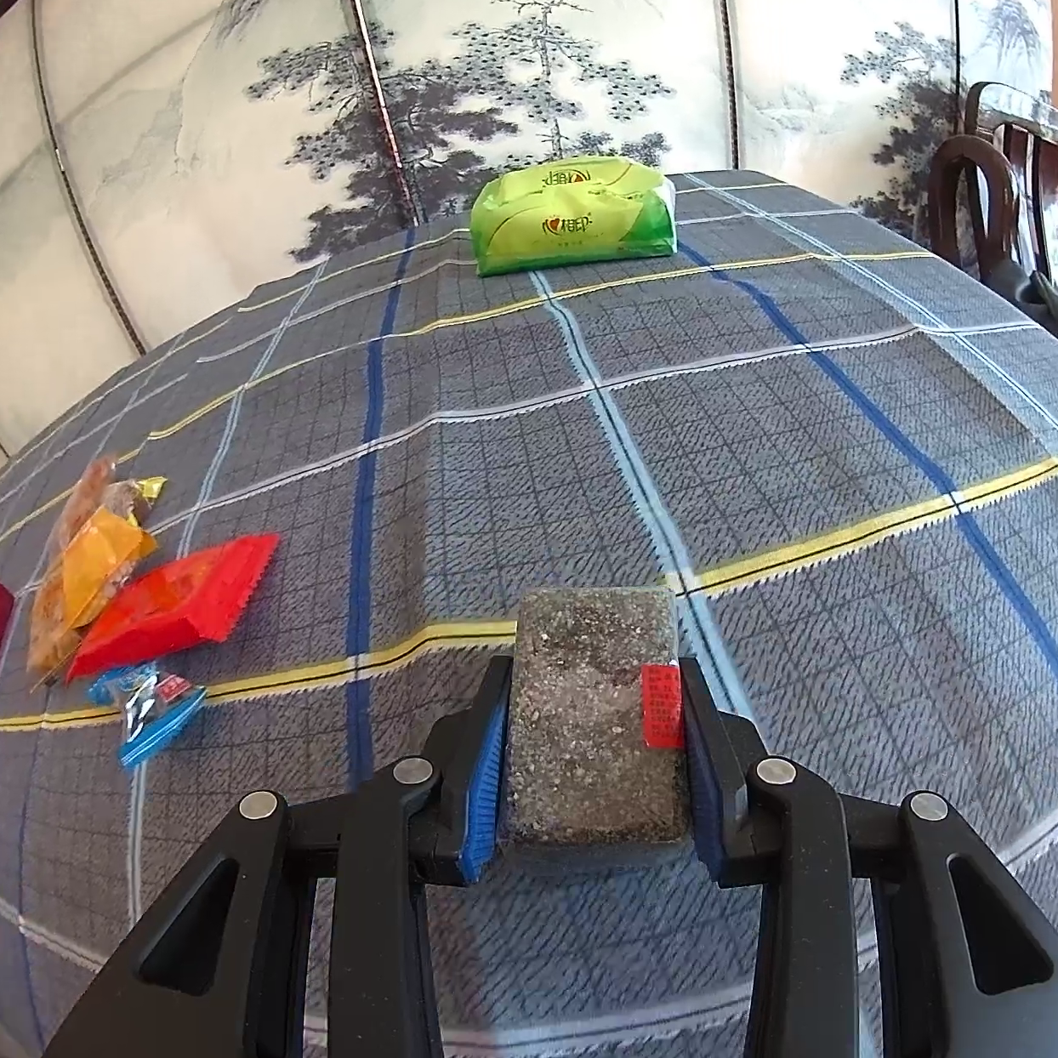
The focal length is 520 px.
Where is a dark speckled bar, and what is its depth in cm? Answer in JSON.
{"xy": [589, 725], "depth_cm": 9.7}
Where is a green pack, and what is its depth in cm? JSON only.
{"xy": [577, 214], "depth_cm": 29.1}
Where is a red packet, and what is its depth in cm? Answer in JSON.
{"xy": [181, 605], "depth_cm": 14.3}
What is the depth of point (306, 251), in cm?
56.9
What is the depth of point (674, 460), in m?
0.186
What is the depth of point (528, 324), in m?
0.269
